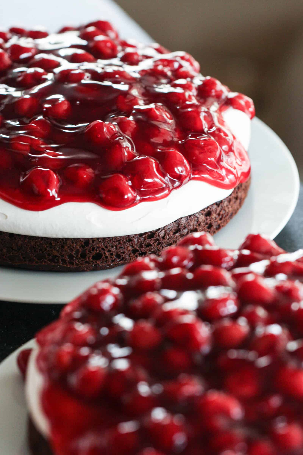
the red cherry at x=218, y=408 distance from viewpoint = 32.4 cm.
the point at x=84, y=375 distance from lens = 33.4 cm.
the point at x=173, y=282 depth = 38.1 cm.
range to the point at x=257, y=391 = 33.4 cm.
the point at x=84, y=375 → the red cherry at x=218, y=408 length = 5.5 cm.
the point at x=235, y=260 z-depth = 40.5 cm.
